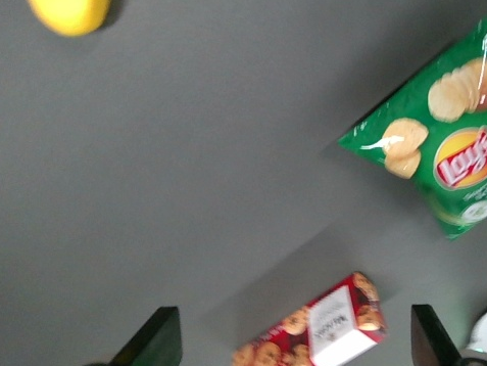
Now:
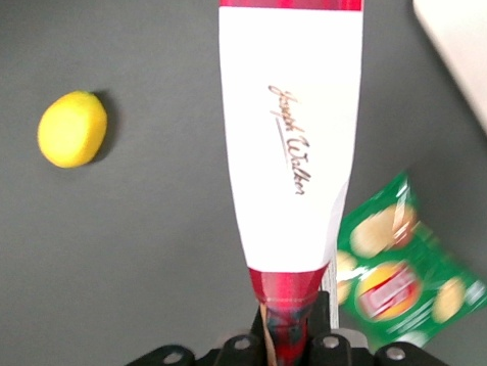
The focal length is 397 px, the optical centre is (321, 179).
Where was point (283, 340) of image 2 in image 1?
moved
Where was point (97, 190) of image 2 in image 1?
[115, 61]
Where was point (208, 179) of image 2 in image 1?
[245, 43]
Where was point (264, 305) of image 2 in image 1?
moved
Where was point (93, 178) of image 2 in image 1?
[108, 46]
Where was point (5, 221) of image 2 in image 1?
[19, 101]
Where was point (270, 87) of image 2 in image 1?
out of view
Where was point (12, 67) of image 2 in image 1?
out of view
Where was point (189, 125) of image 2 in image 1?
out of view
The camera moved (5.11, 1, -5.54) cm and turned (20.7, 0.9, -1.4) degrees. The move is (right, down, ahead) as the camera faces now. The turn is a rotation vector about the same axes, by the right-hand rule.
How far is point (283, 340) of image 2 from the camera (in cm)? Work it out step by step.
Same point in image 1: it moved, so can't triangulate
Estimated depth: about 11.8 cm
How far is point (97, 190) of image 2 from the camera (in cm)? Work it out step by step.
Same point in image 1: (115, 61)
Lens distortion: small
Corrected for the turn = (115, 61) rotated by (-20.7, -0.9, 1.4) degrees = (117, 203)
Parallax in x = 117 - 97 = 20 px
Pixels from centre = 117 - 321 = -204 px
Depth = (focal length * move right - pixels from centre * move ahead) / parallax = (397 * 5.11 - (-204) * (-5.54)) / 20 = (2028.67 - 1130.16) / 20 = 898.51 / 20 = 44.9 cm
